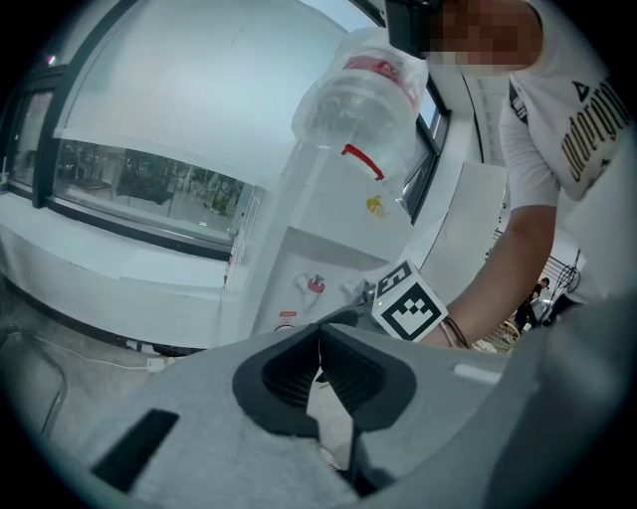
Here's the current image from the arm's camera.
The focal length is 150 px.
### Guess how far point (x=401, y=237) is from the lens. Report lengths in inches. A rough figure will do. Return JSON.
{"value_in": 11}

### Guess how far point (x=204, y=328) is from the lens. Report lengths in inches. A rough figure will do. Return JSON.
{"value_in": 18}

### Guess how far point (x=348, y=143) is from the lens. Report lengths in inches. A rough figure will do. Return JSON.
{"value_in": 9}

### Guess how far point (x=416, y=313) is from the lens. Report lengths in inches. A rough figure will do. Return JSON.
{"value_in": 5}

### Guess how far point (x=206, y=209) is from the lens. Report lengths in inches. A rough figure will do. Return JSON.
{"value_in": 27}

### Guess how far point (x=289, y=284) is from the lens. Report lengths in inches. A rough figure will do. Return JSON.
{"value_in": 10}

